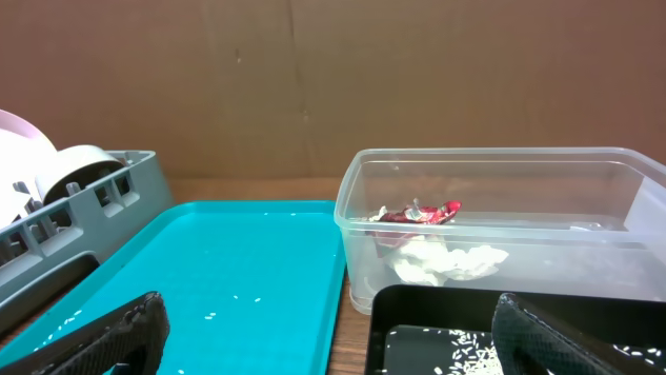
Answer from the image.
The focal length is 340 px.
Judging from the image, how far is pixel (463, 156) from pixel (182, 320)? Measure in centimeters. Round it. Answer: 37 cm
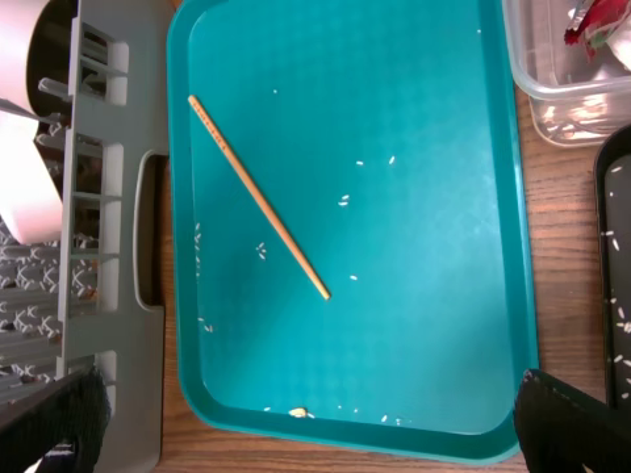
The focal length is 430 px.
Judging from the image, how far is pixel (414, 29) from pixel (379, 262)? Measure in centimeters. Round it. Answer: 18 cm
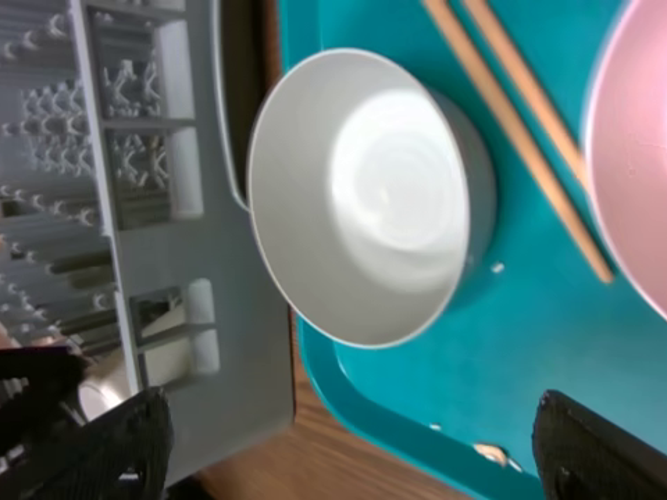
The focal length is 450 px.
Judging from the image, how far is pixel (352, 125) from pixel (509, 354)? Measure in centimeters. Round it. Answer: 13 cm
